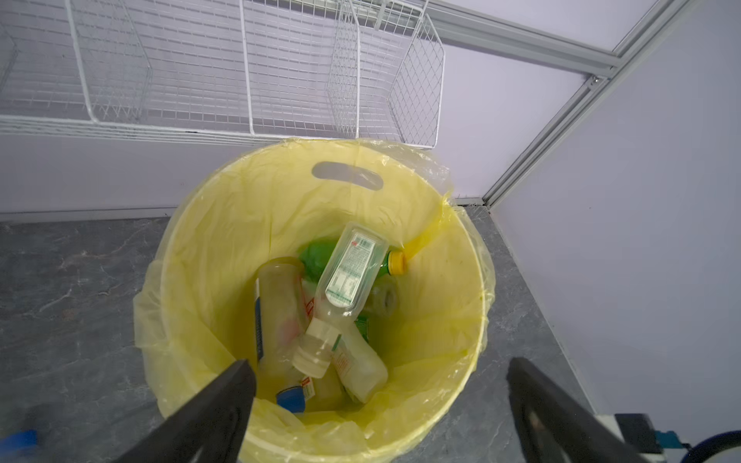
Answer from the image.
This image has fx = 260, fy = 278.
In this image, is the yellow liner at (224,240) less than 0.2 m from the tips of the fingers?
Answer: no
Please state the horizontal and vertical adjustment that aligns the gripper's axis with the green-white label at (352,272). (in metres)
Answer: left by 0.023 m and down by 0.087 m
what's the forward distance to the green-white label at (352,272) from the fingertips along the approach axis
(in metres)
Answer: 0.182 m
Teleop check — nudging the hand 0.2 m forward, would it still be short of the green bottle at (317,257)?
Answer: yes
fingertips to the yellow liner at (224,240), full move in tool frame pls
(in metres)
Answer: left by 0.153 m, down by 0.043 m and forward by 0.174 m
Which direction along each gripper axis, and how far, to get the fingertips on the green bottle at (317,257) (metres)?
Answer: left by 0.078 m, down by 0.111 m and forward by 0.251 m
